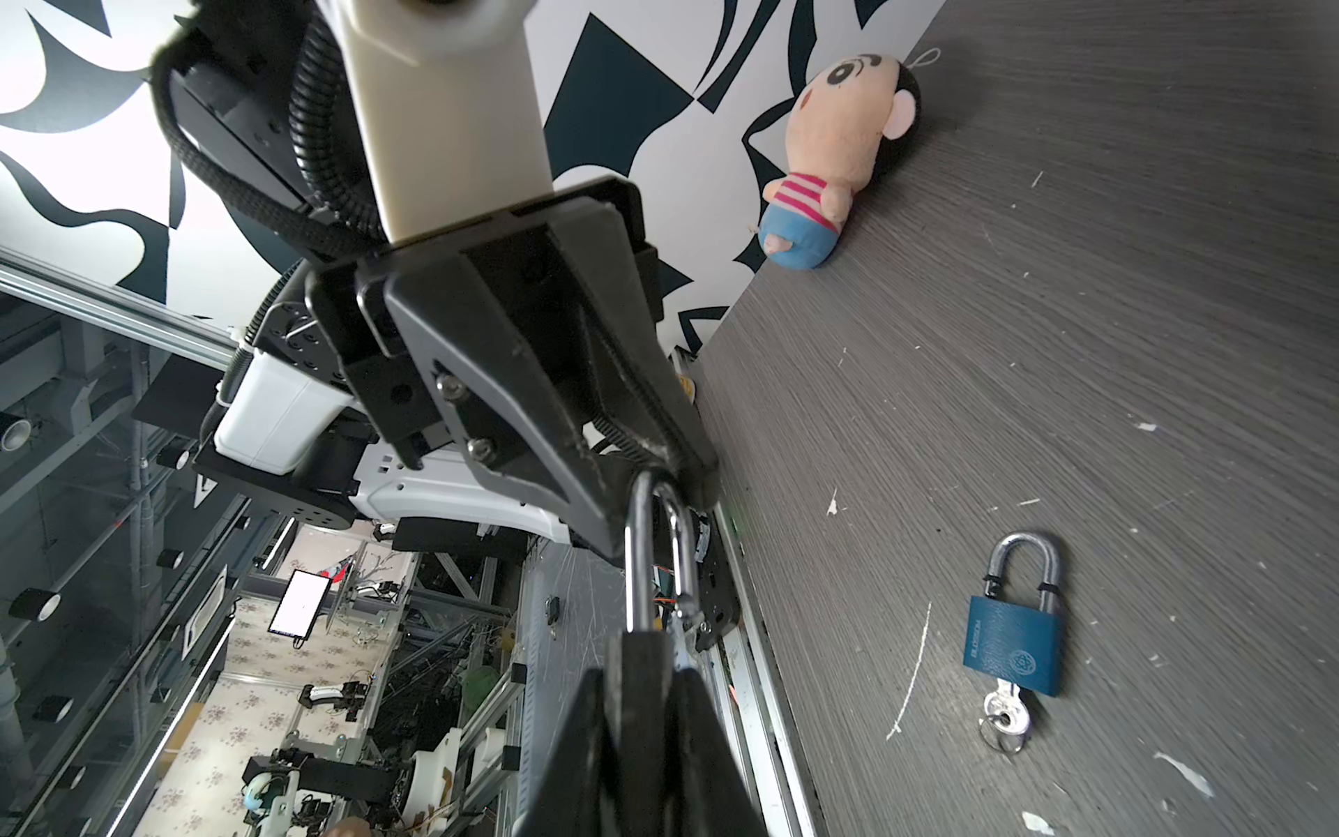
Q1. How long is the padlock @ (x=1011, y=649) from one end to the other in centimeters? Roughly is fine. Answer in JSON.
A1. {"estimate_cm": 7}

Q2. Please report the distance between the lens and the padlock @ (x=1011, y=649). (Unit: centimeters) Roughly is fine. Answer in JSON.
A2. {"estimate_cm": 23}

